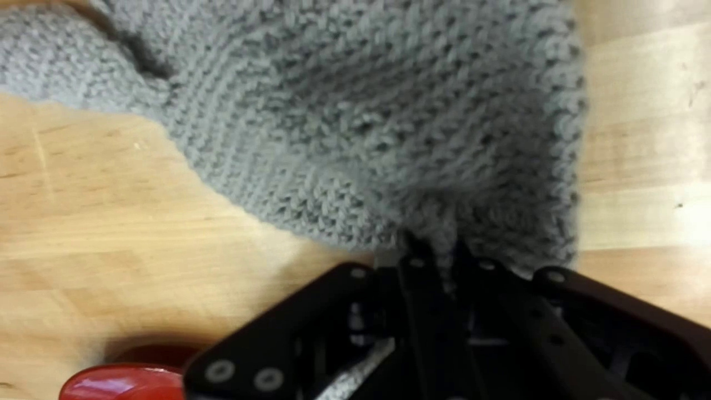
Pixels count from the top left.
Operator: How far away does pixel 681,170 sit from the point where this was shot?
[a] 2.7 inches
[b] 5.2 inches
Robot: b
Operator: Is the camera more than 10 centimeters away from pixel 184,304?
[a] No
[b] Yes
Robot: b
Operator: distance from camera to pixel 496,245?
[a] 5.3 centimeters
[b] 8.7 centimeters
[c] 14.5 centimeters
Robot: c
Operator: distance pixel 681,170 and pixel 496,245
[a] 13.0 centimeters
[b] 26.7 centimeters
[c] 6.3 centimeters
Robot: c
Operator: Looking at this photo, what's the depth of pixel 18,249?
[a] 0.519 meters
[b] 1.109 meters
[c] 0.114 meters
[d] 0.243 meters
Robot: d
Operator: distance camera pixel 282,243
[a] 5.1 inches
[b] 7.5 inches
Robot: b
